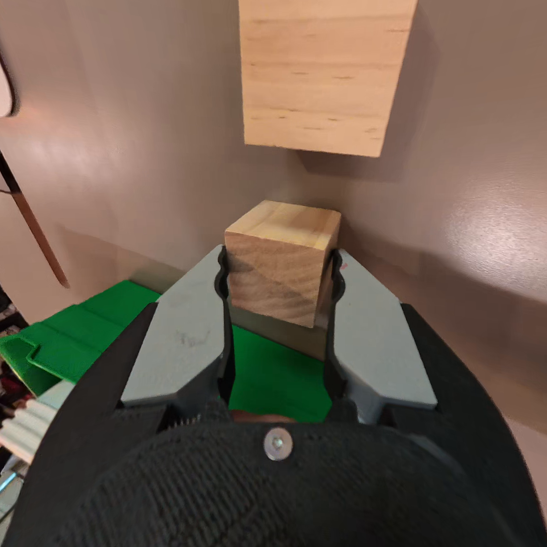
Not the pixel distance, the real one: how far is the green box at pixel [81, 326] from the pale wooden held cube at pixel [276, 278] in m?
0.178 m.
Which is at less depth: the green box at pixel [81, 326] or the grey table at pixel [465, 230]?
The grey table.
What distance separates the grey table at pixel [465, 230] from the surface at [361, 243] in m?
0.053 m.
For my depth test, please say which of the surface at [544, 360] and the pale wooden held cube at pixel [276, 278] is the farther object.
The surface at [544, 360].
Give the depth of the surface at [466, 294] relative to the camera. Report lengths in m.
0.145 m.
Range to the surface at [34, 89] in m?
0.181 m.
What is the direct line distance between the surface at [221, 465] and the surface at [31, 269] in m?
0.420 m.
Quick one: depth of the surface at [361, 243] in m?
0.153 m.
